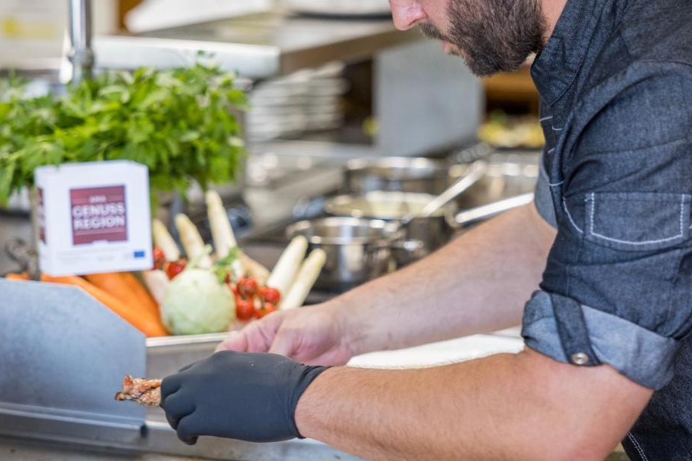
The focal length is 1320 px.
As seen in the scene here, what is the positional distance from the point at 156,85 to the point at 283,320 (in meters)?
0.56

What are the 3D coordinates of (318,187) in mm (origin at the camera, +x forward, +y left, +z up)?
(3239, 67, 107)

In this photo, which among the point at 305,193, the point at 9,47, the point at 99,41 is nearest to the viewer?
the point at 99,41

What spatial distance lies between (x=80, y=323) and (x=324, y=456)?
0.36 meters

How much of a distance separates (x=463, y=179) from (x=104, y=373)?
1.35 metres

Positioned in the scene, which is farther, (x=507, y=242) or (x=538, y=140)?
(x=538, y=140)

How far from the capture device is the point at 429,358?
6.55ft

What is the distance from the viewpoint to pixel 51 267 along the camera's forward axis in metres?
1.91

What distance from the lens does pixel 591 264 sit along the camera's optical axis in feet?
3.80

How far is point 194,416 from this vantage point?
1.41 m

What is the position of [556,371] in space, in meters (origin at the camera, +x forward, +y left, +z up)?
(1.19, -0.19, -0.13)

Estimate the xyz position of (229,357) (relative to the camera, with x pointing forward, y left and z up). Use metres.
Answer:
(1.44, 0.13, -0.14)

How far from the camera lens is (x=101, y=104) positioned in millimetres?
2023

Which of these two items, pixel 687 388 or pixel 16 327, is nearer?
pixel 687 388

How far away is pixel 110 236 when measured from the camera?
6.35 ft

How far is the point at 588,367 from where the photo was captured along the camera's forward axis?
117cm

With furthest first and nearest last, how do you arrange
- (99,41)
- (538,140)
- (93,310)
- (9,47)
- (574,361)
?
1. (9,47)
2. (538,140)
3. (99,41)
4. (93,310)
5. (574,361)

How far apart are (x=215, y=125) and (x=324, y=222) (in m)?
0.46

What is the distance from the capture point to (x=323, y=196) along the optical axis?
2911mm

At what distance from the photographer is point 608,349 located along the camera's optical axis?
1155 millimetres

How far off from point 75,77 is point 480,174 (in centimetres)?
119

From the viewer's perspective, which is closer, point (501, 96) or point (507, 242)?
point (507, 242)

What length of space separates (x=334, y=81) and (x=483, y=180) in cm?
123
